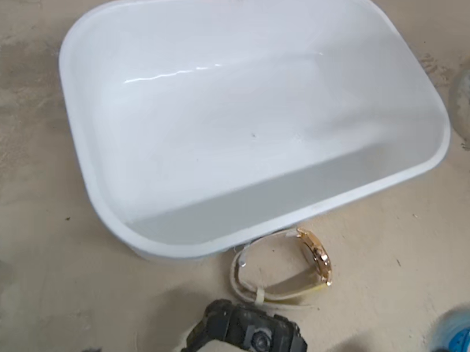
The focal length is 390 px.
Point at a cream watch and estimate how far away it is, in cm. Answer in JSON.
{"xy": [288, 292], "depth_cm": 25.1}
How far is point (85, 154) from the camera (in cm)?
19.3
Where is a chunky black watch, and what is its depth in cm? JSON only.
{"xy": [234, 323], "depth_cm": 19.2}
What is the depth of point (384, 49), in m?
0.314
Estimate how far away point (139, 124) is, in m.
0.275
